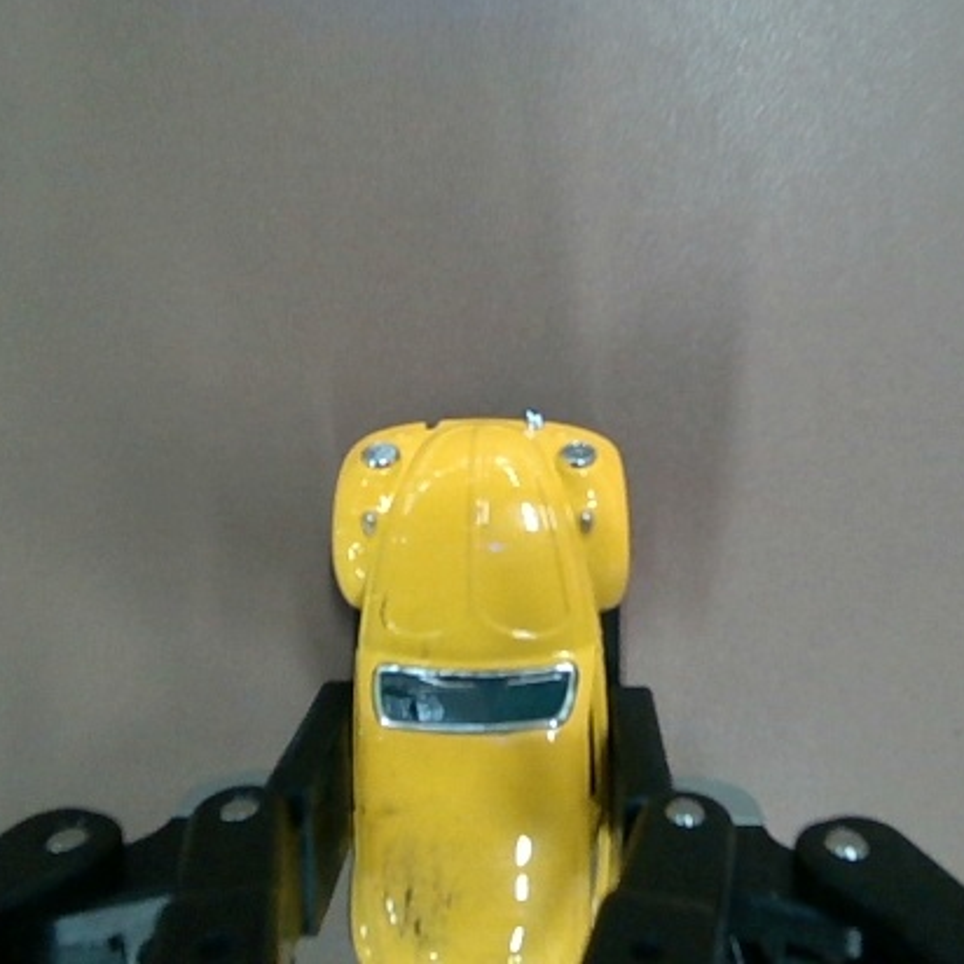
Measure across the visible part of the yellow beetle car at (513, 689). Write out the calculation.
Actual span ≈ 3.7 cm
Edge pixels: (356, 689), (607, 689)
Span in pixels = 607 − 356 = 251 px
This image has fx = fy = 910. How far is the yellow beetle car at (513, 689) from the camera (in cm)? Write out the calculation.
Depth = focal length × actual span / span in pixels = 910 × 3.7 / 251 = 13.4 cm
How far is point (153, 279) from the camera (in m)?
0.160
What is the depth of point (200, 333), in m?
0.161
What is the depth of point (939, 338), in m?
0.164
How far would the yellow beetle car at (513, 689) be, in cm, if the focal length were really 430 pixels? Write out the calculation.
Depth = focal length × actual span / span in pixels = 430 × 3.7 / 251 = 6.3 cm
